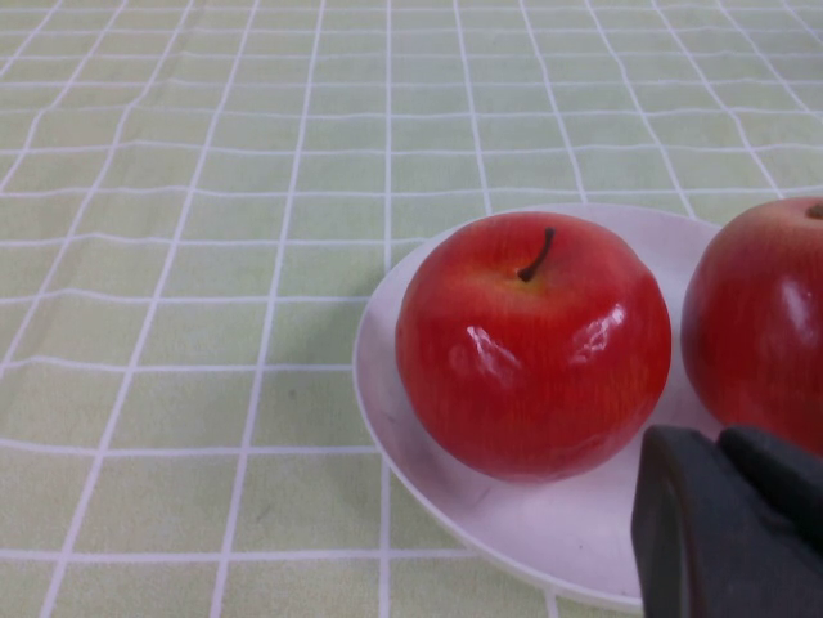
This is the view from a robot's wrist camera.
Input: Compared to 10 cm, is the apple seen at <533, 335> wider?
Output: no
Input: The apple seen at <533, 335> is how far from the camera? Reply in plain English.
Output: I'd estimate 21 cm.
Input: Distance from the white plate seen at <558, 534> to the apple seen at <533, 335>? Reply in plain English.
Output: 7 cm or so.
